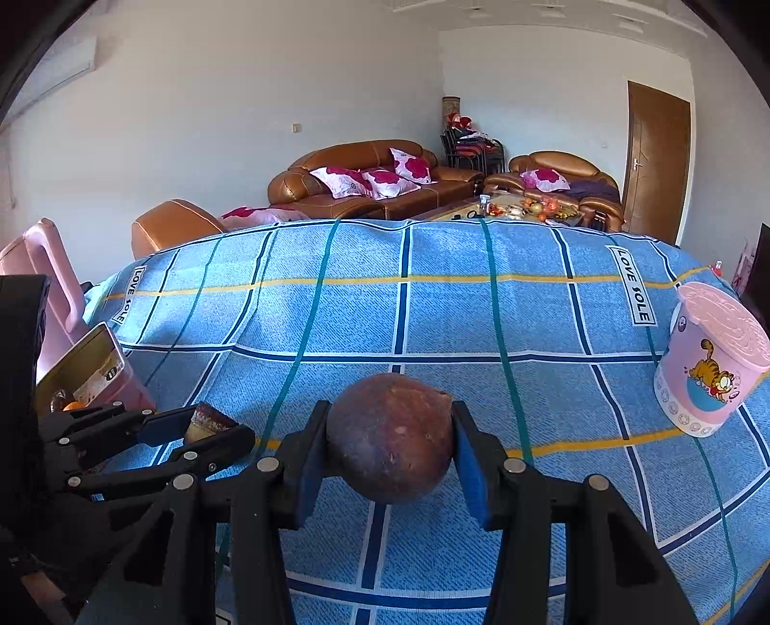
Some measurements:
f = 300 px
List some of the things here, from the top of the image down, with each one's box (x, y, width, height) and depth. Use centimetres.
- brown leather sofa: [268, 140, 215, 80], 200.3 cm
- pink floral pillow: [390, 148, 42, 37], 255.6 cm
- brown leather sofa: [484, 151, 140, 81], 247.1 cm
- pink floral pillow: [310, 166, 63, 33], 195.1 cm
- pink floral pillow: [520, 168, 50, 24], 242.8 cm
- pink floral pillow: [362, 169, 58, 31], 215.8 cm
- coffee table: [413, 192, 169, 33], 161.6 cm
- brown leather sofa: [131, 199, 96, 60], 87.5 cm
- pink floral pillow: [219, 207, 91, 24], 121.8 cm

